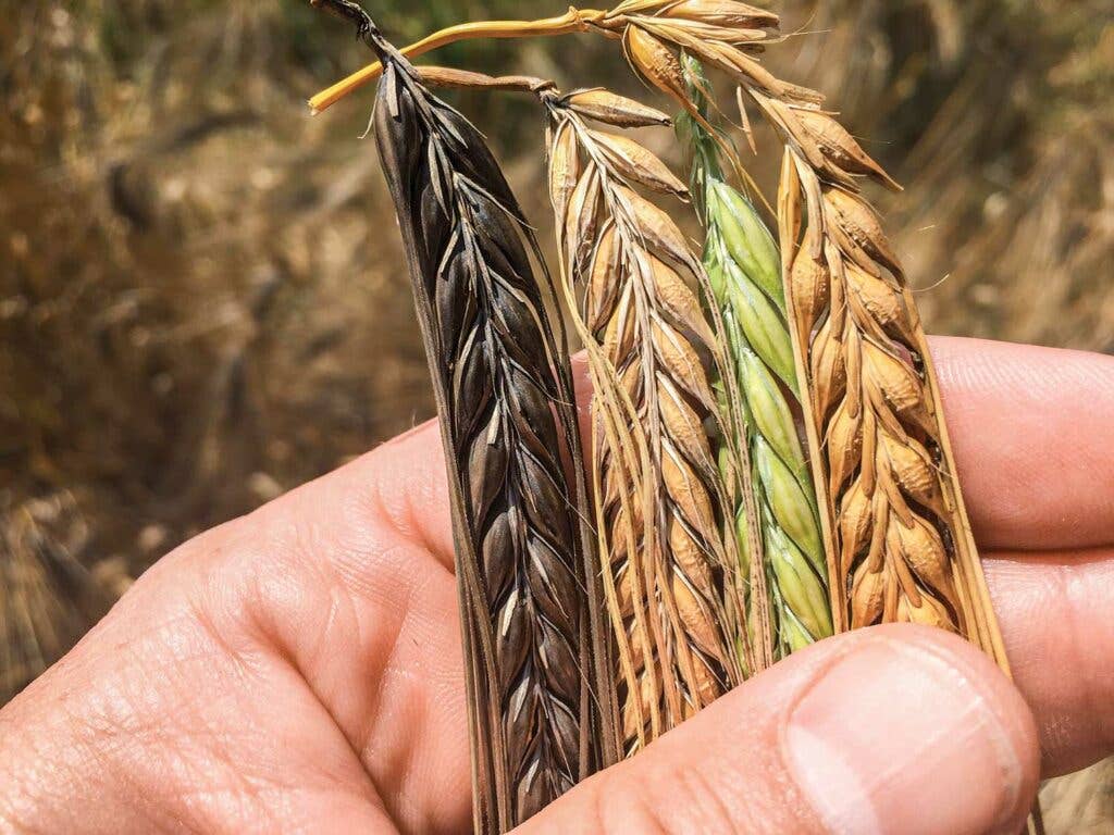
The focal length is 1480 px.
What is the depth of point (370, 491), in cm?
17.2
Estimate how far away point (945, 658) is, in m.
0.126
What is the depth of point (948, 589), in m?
0.140
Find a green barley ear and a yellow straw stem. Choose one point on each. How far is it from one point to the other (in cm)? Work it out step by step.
Green barley ear: pixel (762, 385), depth ≈ 14.0 cm
Yellow straw stem: pixel (461, 35), depth ≈ 13.4 cm
Difference in the image plane ≈ 4.2 cm
Depth difference = 14.0 - 13.4 = 0.6 cm
Distance = √(difference in the image plane² + depth difference²) = √(4.2² + 0.6²) = 4.2 cm
